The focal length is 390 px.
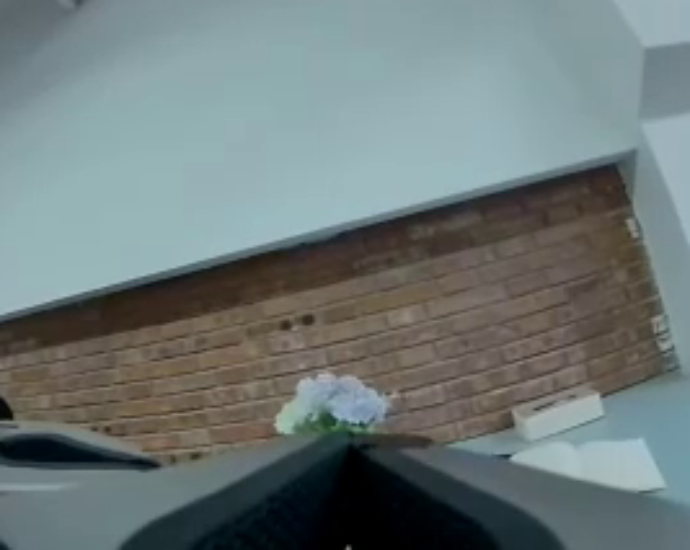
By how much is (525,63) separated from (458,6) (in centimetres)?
29.7

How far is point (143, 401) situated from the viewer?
1.21m

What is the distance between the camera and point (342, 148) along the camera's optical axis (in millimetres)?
1059

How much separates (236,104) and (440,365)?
3.284ft

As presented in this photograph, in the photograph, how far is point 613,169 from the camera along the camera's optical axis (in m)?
1.08

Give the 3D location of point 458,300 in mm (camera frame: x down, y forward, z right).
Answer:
(77, 1108, 329)

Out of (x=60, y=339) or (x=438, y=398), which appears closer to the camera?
(x=438, y=398)

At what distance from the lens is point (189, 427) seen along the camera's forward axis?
1.18m

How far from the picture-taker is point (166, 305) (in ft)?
4.05

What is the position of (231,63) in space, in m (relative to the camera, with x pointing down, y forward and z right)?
(-0.694, 1.152, -0.379)

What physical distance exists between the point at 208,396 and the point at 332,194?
0.73 m

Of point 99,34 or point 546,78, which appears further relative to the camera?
point 99,34

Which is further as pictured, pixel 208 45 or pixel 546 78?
pixel 208 45

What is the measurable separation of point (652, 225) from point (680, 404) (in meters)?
0.53

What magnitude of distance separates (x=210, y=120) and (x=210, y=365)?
77.3 cm

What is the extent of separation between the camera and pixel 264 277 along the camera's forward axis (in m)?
1.20

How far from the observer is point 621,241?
41.47 inches

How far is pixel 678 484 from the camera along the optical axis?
1.600ft

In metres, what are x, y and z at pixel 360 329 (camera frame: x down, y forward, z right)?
(0.159, 1.140, 0.045)

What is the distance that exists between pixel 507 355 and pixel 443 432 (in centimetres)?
28.8

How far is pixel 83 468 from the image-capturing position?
0.515 feet
